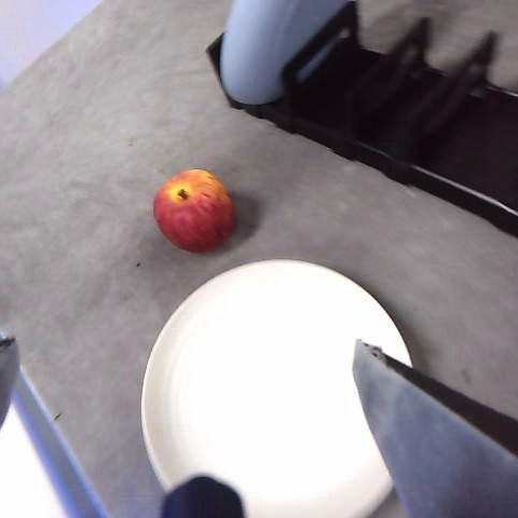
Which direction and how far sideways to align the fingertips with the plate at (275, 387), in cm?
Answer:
6.1cm right
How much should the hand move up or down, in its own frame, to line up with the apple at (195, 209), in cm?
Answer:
4.2cm down
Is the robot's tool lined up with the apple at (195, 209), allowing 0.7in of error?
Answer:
no
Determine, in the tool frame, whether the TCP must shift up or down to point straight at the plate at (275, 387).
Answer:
down
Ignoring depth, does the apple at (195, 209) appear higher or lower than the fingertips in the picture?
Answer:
higher
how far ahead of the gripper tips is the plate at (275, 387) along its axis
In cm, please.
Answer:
approximately 19.8cm
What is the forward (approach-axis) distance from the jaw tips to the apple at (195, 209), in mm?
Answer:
approximately 294mm
